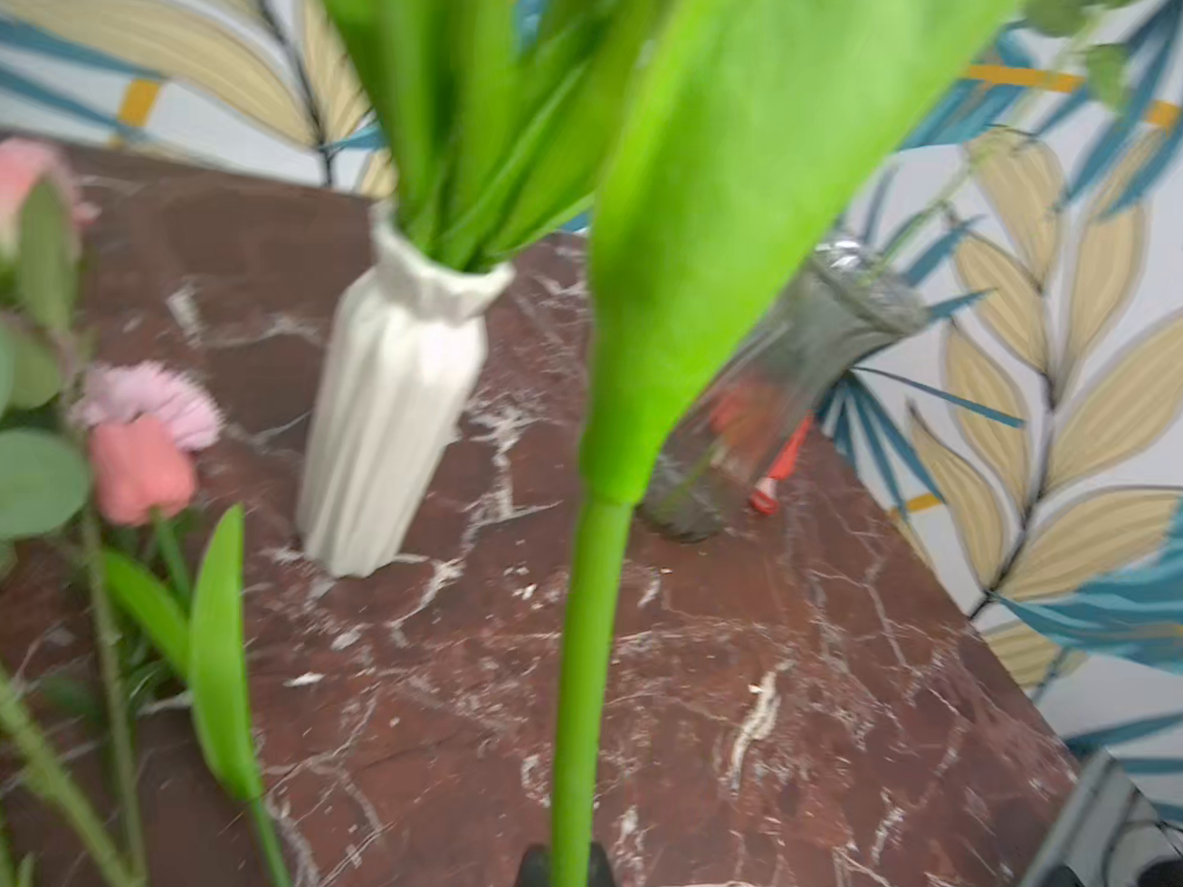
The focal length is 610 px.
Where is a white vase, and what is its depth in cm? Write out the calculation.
Location: (405, 357)
Opposite edges: (321, 375), (455, 422)
Apparent size = √((455 − 321)² + (422 − 375)²) = 142 px
Real size ≈ 6.0 cm
Distance = focal length × real size / apparent size = 610 × 6.0 / 142 = 25.8 cm
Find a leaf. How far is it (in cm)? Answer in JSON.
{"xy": [18, 477], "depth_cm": 20.0}
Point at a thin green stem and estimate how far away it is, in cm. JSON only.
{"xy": [604, 522], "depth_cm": 6.3}
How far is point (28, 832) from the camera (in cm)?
22.4
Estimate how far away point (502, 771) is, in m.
0.319
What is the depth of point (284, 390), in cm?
39.1
